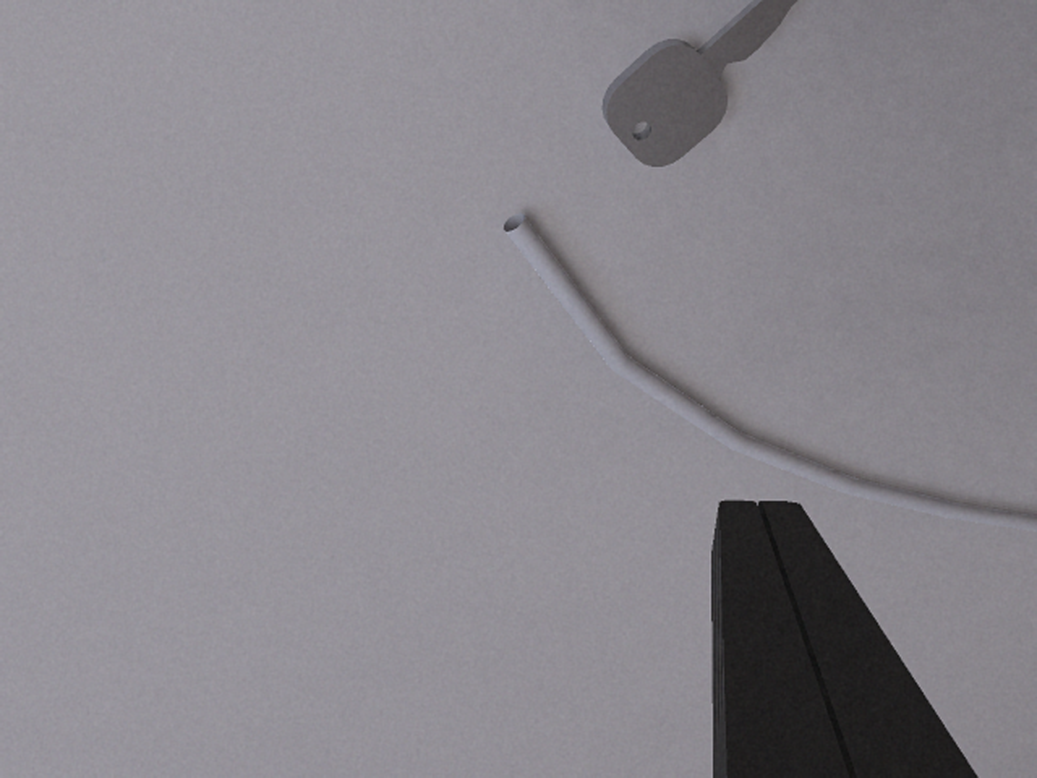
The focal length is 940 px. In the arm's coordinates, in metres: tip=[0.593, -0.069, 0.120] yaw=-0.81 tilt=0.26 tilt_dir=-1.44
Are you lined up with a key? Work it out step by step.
Key: pixel (684, 86)
Where the gripper would land: (556, 143)
Offset right in the picture ≈ 0.025 m
Offset up in the picture ≈ 0.012 m
Picture right, in the arm's axes = (cos(yaw), sin(yaw)) = (cos(-0.81), sin(-0.81)) = (0.689, -0.724)
Picture up, in the arm's axes = (-sin(yaw), cos(yaw)) = (0.724, 0.689)
Move = offset right × picture right + offset up × picture up = 0.025 × (0.689, -0.724) + 0.012 × (0.724, 0.689) = (0.026, -0.010) m
Goal = tip + move = (0.593, -0.069) + (0.026, -0.010) = (0.619, -0.079) m
Distance to move = √(0.026² + (-0.010)²) = 0.028 m
Lined up (within 0.02 m)? 0.028 ≥ 0.02, so no
